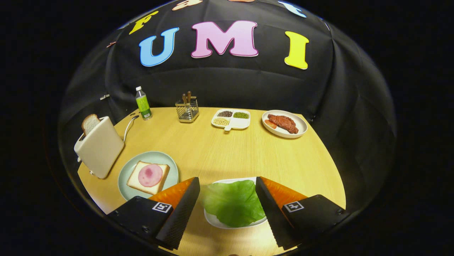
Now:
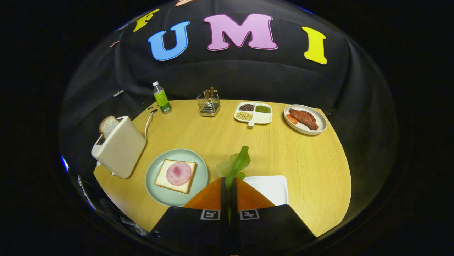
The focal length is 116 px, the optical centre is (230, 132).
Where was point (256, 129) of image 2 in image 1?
[233, 134]
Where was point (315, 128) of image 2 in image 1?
[295, 131]
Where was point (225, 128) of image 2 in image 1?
[201, 133]
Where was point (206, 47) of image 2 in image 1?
[190, 54]
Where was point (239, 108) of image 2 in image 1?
[218, 114]
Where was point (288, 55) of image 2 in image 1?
[268, 61]
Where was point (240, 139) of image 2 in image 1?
[216, 143]
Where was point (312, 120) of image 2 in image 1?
[292, 123]
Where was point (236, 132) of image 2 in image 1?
[212, 136]
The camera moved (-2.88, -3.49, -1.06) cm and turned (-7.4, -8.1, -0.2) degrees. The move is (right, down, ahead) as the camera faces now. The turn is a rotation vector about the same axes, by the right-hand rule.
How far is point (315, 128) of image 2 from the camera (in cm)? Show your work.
In image 1: (295, 131)
Lens distortion: too large to triangulate
Estimated depth: about 37.3 cm
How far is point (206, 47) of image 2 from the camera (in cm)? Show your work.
In image 1: (190, 54)
Lens distortion: too large to triangulate
Estimated depth: about 45.0 cm
